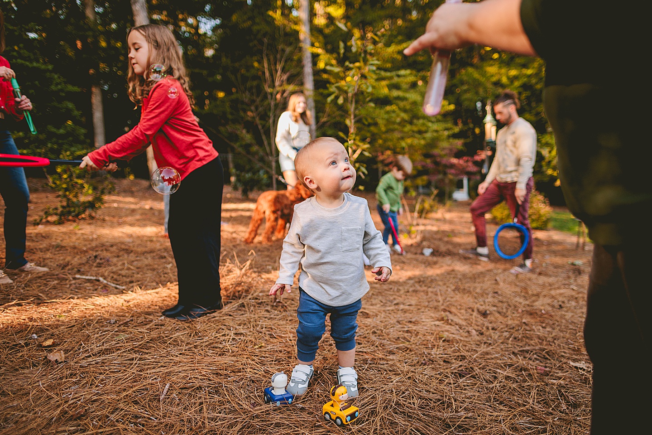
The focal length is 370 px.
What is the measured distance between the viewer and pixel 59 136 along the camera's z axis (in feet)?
24.8

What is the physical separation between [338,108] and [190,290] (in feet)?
30.0

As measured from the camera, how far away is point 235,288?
10.8 ft

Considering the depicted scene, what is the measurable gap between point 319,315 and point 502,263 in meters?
4.05

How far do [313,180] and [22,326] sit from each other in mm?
2316

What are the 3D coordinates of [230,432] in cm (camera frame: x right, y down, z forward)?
(-45, 102, 174)

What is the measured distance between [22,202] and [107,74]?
10.7 m

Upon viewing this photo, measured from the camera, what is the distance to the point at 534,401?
2.09 meters

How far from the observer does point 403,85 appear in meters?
10.9

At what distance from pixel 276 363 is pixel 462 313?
1.82 metres

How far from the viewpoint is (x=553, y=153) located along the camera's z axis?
8594 millimetres

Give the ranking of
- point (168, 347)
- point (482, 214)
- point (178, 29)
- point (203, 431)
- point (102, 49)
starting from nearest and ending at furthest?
point (203, 431) → point (168, 347) → point (482, 214) → point (102, 49) → point (178, 29)

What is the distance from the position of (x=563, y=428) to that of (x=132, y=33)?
11.5 feet

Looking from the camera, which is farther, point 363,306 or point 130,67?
point 363,306

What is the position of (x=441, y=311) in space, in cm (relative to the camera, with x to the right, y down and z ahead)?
(105, 85, 333)

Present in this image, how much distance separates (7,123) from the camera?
10.6 ft

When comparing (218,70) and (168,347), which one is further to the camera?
(218,70)

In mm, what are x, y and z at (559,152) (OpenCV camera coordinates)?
(645, -180, 1015)

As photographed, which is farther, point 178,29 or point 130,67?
point 178,29

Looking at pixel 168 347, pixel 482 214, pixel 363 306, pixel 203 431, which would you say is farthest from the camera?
pixel 482 214

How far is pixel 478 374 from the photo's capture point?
234 centimetres

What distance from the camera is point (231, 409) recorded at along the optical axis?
190cm

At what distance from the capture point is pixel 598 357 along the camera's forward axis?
1.08 m
